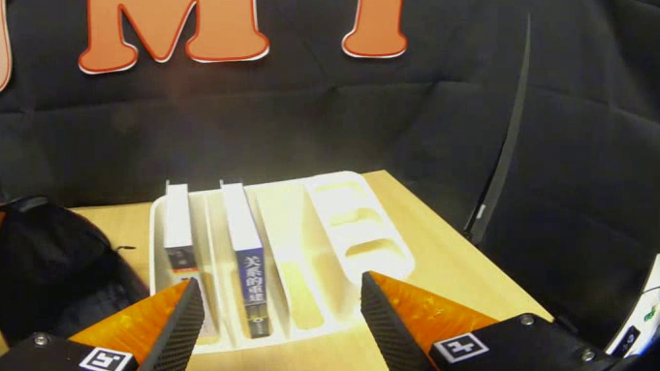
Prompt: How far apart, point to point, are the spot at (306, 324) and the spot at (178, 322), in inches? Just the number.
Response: 15.5

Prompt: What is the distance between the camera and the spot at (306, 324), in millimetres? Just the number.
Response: 448

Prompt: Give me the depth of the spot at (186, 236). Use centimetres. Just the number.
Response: 29.4

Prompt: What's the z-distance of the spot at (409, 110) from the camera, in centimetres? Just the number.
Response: 74.6

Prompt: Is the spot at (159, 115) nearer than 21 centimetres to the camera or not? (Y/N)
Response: N

